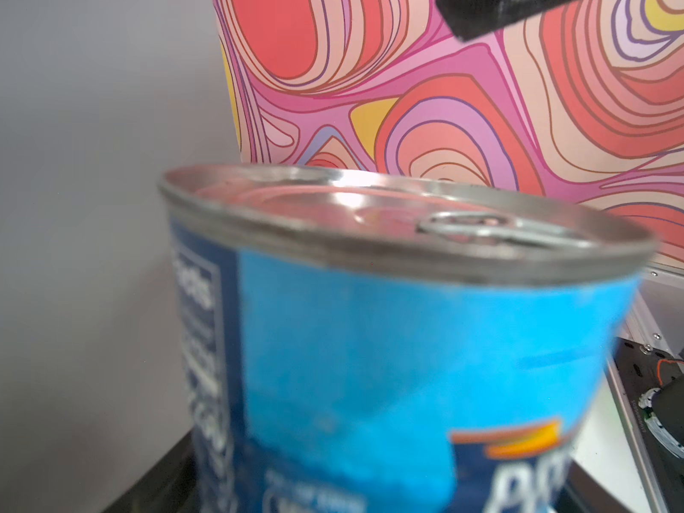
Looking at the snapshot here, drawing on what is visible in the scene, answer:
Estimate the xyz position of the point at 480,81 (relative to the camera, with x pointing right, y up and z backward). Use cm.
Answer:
(21.7, 25.6, -42.9)

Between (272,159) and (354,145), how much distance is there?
0.685 feet

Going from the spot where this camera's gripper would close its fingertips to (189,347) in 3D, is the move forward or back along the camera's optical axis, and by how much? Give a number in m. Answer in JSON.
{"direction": "back", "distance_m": 0.035}

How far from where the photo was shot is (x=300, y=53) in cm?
51.3

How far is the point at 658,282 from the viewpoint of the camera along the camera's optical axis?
0.442 m

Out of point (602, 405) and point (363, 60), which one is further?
point (363, 60)

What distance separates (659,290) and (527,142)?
31.0cm

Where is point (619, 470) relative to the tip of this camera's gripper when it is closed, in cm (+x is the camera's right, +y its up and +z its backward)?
(26.1, -14.4, -16.5)

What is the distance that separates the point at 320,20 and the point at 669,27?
475 mm

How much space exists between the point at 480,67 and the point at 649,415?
46.2cm

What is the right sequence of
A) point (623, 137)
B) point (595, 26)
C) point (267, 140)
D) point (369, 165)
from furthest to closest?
1. point (267, 140)
2. point (369, 165)
3. point (623, 137)
4. point (595, 26)

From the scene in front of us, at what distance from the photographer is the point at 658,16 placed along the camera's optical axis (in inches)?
12.67

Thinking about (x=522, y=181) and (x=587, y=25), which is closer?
(x=587, y=25)

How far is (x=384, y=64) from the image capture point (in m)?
0.469

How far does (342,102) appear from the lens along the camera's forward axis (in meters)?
0.532

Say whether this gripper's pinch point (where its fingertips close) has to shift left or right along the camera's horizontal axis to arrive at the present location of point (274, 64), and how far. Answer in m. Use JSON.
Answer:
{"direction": "left", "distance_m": 0.131}

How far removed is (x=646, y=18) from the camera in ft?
1.072

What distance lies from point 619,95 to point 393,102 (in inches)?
12.85

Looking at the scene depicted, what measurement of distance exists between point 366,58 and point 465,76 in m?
0.165

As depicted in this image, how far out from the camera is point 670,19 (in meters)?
0.319

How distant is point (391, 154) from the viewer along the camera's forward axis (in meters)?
0.554

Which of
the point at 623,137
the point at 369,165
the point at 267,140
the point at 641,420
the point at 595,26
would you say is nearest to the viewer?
the point at 641,420

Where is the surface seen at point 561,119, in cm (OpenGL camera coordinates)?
(33.9, 19.7, -41.4)

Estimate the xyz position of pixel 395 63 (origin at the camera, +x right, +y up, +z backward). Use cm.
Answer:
(9.0, 29.7, -46.2)

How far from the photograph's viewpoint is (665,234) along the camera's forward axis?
1.449 feet

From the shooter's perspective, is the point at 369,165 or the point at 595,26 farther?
the point at 369,165

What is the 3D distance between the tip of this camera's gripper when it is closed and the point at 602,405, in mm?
370
